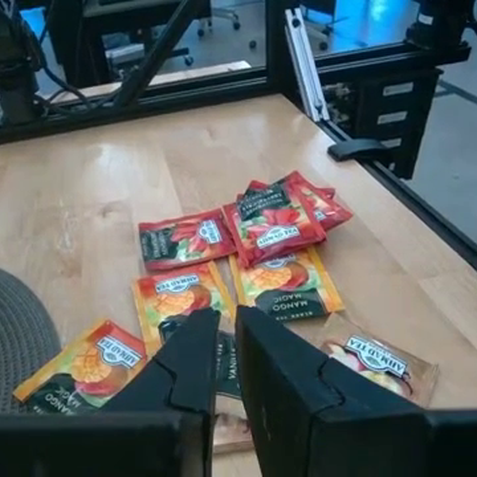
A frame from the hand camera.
What's the depth to the red sachet @ (184, 240)?
352 millimeters
My fingers vs the red sachet @ (184, 240): how far apart, left to right?
8 millimeters to the left
